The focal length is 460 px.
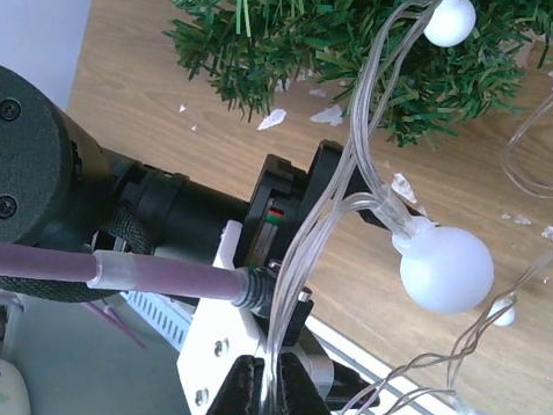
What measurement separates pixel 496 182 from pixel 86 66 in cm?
62.3

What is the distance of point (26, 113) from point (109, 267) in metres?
0.06

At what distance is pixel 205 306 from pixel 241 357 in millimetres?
74

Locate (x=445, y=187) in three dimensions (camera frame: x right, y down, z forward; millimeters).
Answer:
(126, -15, 341)

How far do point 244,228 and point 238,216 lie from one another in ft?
0.07

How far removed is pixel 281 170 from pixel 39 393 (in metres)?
0.75

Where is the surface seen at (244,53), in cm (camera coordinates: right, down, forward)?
(-1.5, -6.8, 20.3)

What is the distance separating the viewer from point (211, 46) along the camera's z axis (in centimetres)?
20.8

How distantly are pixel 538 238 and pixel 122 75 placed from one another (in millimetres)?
551

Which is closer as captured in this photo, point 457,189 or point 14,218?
point 14,218

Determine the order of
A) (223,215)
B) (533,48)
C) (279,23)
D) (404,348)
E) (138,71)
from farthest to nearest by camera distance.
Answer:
(138,71), (404,348), (533,48), (223,215), (279,23)

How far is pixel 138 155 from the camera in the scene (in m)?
0.60

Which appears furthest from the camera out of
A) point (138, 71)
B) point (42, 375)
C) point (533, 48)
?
point (42, 375)

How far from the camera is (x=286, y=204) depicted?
0.603ft

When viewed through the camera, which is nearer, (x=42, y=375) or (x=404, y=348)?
(x=404, y=348)

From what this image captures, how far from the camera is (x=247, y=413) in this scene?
0.07 m

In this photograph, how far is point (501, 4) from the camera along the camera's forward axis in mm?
157

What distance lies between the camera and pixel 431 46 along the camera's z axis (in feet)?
0.57

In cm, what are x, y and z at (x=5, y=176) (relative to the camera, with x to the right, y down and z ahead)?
(-7.4, -0.8, 12.1)

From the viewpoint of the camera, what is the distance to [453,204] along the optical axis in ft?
1.10

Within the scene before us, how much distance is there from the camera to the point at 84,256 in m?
0.10

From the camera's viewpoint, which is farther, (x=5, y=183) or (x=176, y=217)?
(x=176, y=217)

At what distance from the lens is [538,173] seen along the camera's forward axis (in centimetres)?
30.3
